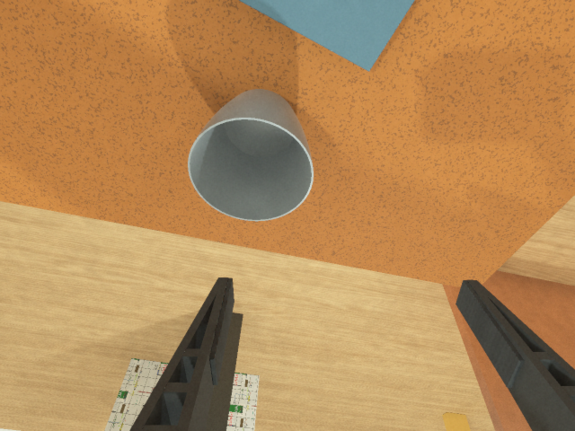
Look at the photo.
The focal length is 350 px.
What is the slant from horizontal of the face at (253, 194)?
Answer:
81 degrees
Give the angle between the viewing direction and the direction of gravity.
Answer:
42 degrees
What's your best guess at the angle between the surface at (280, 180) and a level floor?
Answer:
79 degrees
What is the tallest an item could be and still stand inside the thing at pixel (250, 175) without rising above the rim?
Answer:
70 millimeters
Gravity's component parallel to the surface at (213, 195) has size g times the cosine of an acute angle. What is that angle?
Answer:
5 degrees
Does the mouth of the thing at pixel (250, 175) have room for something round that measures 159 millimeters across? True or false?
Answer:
false
